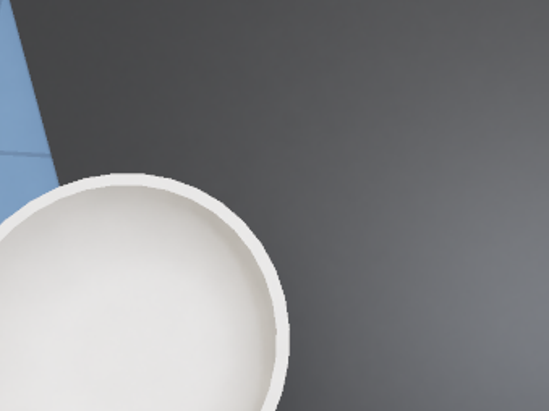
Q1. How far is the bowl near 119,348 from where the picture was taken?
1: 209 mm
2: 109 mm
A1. 1

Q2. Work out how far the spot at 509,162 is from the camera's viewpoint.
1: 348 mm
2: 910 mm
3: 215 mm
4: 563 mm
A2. 3

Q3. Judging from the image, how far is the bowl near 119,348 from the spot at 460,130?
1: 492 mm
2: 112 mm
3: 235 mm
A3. 2

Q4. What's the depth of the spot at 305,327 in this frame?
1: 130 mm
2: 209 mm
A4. 2

